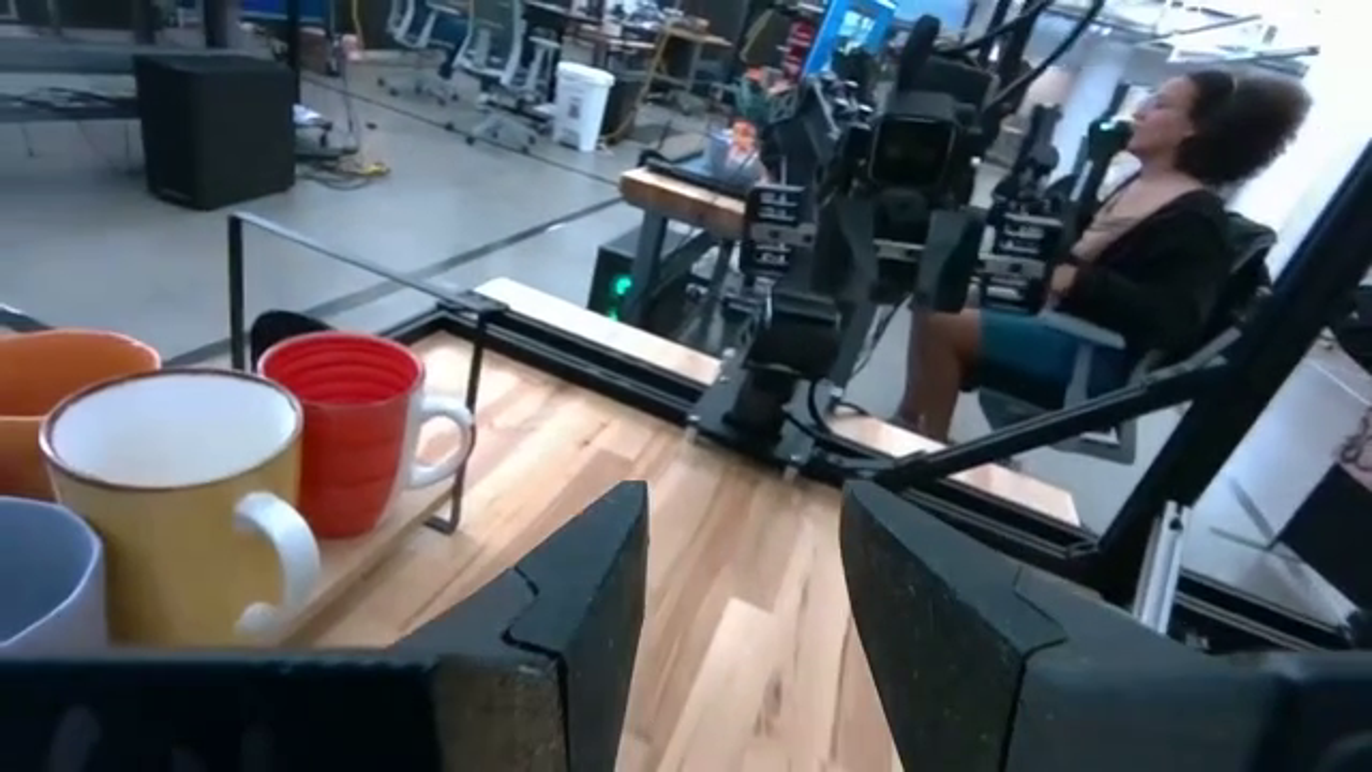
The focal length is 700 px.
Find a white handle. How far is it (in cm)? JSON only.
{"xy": [264, 515], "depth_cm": 28.6}
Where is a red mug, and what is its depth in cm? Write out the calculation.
Location: (350, 374)
Opposite edges: (349, 332), (394, 493)
Span in the image = √((394 - 349)² + (493 - 332)²) = 167 px
True span ≈ 10.4 cm
Distance = focal length · true span / span in the image = 700 · 10.4 / 167 = 43.6 cm
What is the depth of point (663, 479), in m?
0.64
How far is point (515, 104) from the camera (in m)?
5.74
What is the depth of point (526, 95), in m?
5.72
